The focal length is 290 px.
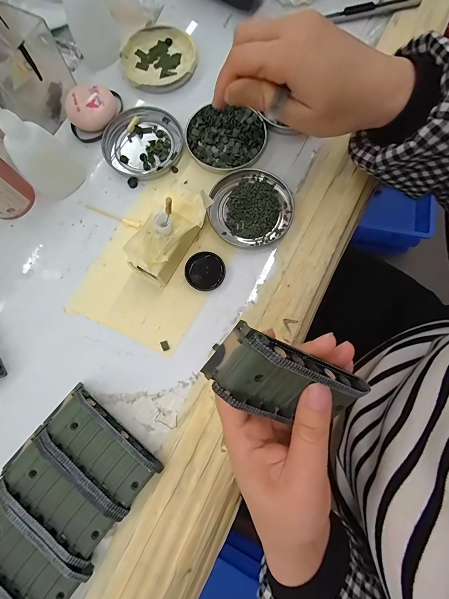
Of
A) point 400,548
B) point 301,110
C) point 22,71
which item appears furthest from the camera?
point 22,71

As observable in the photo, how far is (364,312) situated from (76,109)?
1.605ft

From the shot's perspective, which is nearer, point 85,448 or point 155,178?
point 85,448

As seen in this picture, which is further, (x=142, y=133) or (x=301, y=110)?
(x=142, y=133)

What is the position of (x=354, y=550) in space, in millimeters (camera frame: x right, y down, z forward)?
(103, 199, 230)

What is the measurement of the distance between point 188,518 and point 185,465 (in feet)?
0.12

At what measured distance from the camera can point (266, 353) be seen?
0.488ft

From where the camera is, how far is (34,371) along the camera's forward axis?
0.25m

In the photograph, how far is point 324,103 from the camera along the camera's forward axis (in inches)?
8.13

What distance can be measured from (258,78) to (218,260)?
139mm

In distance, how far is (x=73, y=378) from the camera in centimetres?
25.1

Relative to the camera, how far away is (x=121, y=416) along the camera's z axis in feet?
0.80

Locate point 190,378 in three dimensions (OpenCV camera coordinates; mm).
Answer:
(-29, 68, 249)

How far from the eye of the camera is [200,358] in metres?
0.25

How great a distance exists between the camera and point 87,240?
0.28m

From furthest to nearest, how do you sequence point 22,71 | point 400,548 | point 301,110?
point 22,71, point 301,110, point 400,548

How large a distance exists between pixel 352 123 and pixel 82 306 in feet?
0.88

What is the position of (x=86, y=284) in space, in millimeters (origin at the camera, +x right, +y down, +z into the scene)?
(-128, -14, 268)

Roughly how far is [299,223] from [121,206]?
173mm

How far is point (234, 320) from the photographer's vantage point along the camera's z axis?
25.9 centimetres

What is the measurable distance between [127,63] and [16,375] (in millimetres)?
339

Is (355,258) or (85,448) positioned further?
(355,258)

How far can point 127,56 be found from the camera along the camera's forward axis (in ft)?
1.05
